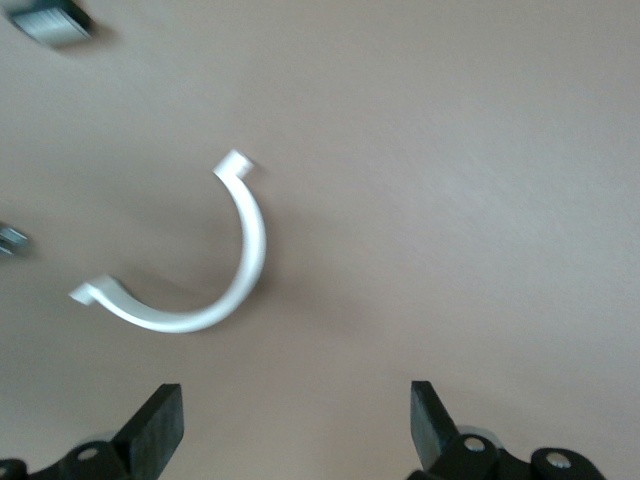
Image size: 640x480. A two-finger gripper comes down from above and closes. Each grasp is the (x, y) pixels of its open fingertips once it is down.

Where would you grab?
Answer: [[208, 291], [233, 322]]

